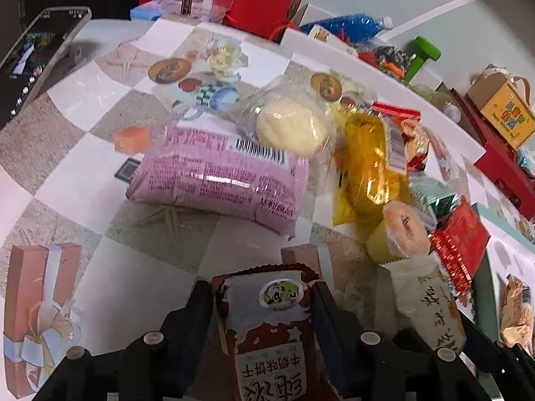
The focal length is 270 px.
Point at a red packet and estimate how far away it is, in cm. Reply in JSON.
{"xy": [460, 243], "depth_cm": 18.1}
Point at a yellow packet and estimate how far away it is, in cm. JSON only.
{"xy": [369, 165], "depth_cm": 18.1}
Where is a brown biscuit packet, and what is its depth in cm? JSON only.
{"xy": [273, 347], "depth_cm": 10.9}
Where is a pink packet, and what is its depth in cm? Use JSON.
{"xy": [217, 178], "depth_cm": 14.3}
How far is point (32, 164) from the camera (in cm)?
13.3
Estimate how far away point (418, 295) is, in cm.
12.8
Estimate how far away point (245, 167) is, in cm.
14.8
